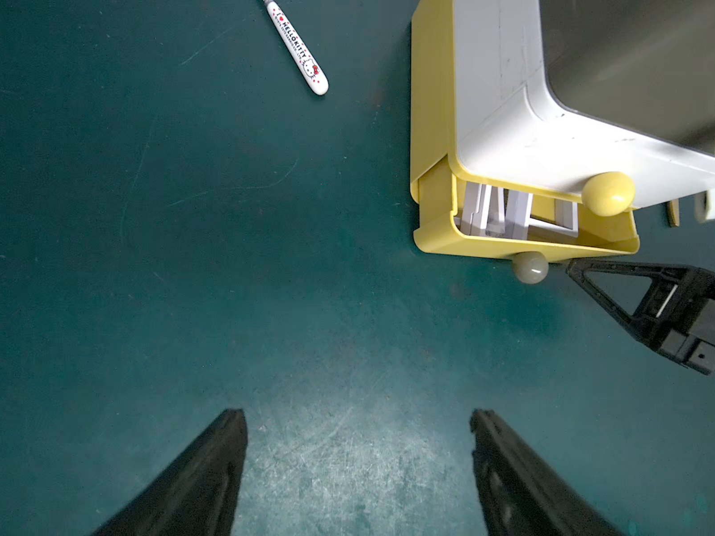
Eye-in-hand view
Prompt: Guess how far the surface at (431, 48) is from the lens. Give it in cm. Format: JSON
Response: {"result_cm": 26.0}

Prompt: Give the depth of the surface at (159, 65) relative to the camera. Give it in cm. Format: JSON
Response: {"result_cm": 22.8}

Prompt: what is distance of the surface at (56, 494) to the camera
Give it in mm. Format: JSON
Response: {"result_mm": 181}

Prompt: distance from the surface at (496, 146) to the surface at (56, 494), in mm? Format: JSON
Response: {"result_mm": 326}

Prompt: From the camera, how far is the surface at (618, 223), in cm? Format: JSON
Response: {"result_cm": 27.3}

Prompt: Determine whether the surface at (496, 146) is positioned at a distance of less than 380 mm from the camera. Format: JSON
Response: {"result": true}

